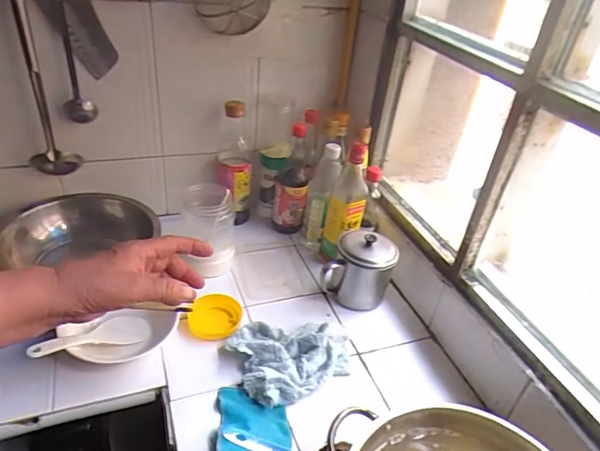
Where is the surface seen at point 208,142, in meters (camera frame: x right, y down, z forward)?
(-0.163, -0.146, 0.815)

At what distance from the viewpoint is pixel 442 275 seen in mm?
741

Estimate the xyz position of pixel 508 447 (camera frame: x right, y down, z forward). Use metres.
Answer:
(0.241, 0.257, 0.531)

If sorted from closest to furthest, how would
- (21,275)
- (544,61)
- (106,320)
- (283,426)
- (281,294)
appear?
(21,275) < (544,61) < (283,426) < (106,320) < (281,294)

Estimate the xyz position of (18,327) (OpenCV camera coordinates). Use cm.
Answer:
(-24.3, 8.8, 39.6)

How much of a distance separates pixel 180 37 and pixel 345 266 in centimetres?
43.0

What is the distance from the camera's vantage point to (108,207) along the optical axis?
0.807 meters

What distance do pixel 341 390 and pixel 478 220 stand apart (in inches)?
12.97

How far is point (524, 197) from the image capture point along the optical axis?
637mm

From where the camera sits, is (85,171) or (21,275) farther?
(85,171)

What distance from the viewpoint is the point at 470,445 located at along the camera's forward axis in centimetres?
54.2

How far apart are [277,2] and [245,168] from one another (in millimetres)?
309

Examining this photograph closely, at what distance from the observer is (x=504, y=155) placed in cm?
59.2

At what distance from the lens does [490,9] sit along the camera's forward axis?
809mm

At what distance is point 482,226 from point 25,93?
74.0 centimetres

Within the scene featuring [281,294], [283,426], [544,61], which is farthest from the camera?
[281,294]

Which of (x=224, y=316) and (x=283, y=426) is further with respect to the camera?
(x=224, y=316)

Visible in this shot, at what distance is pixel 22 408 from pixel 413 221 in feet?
2.124

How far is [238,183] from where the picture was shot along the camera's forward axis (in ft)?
2.798

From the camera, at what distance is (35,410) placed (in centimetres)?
58.6

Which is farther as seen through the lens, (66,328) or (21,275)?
(66,328)

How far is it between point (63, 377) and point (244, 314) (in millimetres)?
280

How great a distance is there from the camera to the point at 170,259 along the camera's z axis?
1.646 ft
